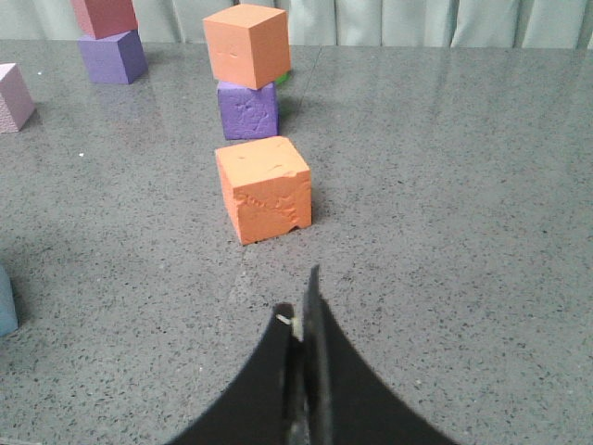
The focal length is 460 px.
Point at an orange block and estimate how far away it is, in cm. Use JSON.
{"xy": [264, 173], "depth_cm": 34.8}
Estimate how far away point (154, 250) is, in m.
0.376
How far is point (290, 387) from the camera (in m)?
0.084
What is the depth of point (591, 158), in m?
0.447
